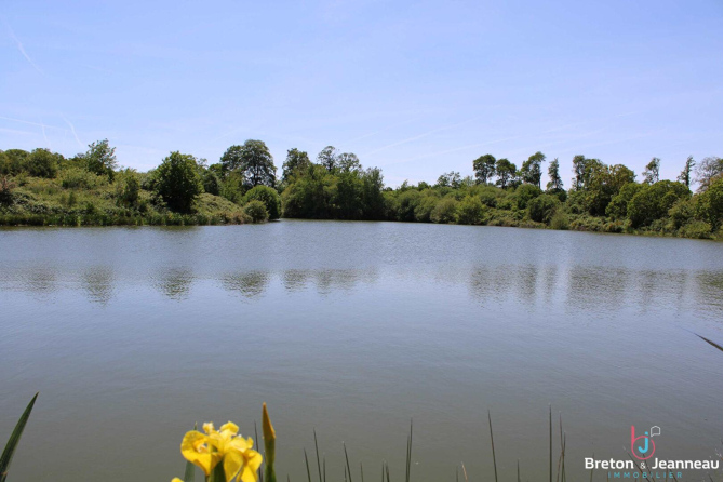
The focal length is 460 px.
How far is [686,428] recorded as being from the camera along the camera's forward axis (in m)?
4.40

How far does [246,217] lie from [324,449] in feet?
126

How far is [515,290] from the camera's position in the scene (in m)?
11.4

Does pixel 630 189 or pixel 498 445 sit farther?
pixel 630 189

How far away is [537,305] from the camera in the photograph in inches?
382

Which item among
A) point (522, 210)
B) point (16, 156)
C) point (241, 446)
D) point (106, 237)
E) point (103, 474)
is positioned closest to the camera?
point (241, 446)

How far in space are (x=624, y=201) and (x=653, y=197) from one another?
374cm

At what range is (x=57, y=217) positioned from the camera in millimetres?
25594

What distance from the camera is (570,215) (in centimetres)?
5491

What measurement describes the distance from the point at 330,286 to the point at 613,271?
10558 mm

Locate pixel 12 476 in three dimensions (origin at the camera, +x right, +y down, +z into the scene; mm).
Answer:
(-2567, 1726, 3406)

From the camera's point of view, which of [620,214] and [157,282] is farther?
[620,214]

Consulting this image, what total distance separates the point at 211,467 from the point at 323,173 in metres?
66.3

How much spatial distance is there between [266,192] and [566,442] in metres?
48.4

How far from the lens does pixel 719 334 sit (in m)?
7.91

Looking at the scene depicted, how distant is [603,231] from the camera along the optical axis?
49.4m

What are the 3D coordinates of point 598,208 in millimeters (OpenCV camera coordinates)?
(27818, -3883, 54656)

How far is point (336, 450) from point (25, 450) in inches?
98.5

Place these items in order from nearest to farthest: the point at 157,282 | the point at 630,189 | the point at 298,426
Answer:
1. the point at 298,426
2. the point at 157,282
3. the point at 630,189

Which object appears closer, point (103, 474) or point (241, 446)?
point (241, 446)

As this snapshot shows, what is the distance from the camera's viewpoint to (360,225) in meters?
46.9

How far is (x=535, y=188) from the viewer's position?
62.8 meters

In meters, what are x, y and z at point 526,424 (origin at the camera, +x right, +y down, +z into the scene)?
(1.56, 1.73, 4.39)
